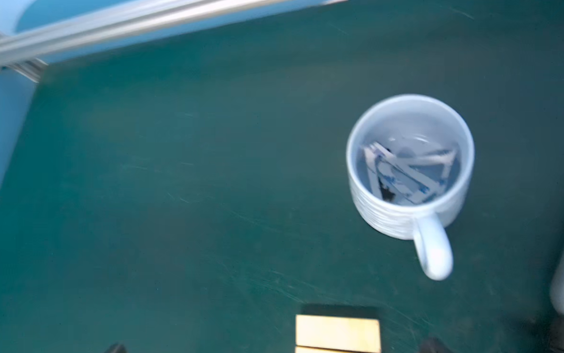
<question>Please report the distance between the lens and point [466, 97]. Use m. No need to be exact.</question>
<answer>About 0.34 meters.</answer>
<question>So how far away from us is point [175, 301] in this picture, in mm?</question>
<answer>About 369 millimeters.</answer>
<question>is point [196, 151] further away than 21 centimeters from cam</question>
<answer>Yes.</answer>
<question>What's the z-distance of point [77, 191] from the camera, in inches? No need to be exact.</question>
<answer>About 19 inches.</answer>
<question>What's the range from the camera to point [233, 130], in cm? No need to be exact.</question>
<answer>About 42 centimeters.</answer>
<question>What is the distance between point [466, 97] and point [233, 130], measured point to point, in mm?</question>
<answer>About 266 millimeters.</answer>
